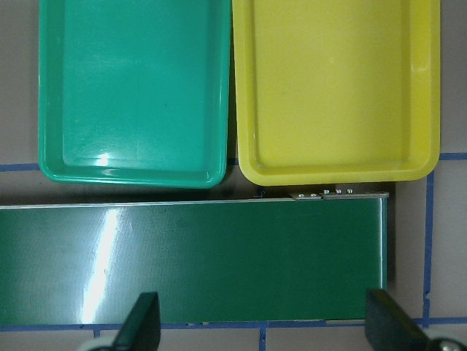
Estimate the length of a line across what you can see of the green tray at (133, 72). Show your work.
Actual span ≈ 25.1 cm
Edge pixels: (39, 92), (227, 94)
Span in the image = √((227 - 39)² + (94 - 92)²) = 188 px
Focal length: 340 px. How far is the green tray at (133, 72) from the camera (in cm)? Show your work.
Distance from the camera = focal length · actual span / span in the image = 340 · 25.1 / 188 = 45.4 cm
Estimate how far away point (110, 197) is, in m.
0.48
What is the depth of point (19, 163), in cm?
47.8
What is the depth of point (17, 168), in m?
0.48
